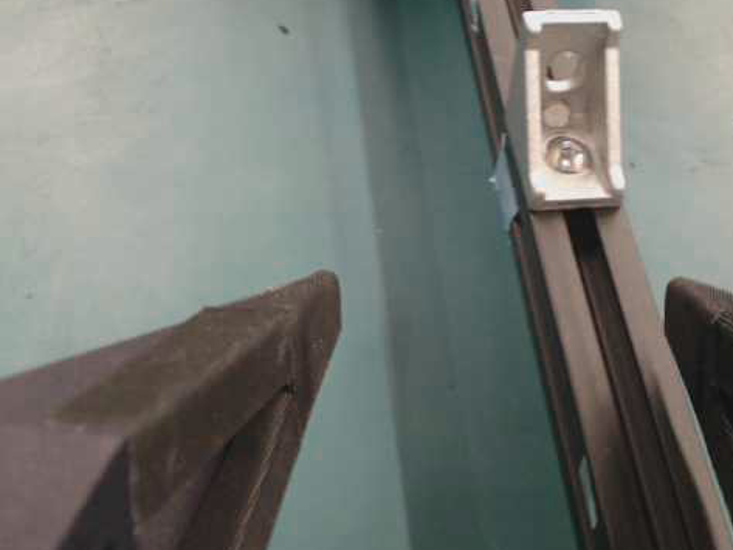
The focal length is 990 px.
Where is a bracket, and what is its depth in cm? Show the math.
Position in the image: (572, 109)
Endpoints: (564, 9), (568, 209)
Size in pixels = √((568 − 564)² + (209 − 9)²) = 200 px
Physical size ≈ 3.8 cm
Distance = focal length × physical size / size in pixels = 990 × 3.8 / 200 = 18.8 cm
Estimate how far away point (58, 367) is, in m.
0.107
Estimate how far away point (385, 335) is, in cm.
21.5
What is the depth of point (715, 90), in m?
0.281
